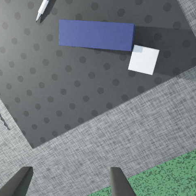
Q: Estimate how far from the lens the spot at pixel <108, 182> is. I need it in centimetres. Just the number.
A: 42.9
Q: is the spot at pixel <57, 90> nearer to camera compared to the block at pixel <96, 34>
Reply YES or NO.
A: NO
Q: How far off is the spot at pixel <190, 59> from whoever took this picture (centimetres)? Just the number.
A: 34.0
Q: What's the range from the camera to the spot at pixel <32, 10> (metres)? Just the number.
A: 0.371
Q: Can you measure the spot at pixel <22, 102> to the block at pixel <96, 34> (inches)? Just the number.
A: 8.3
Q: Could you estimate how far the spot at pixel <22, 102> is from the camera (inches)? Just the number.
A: 16.6
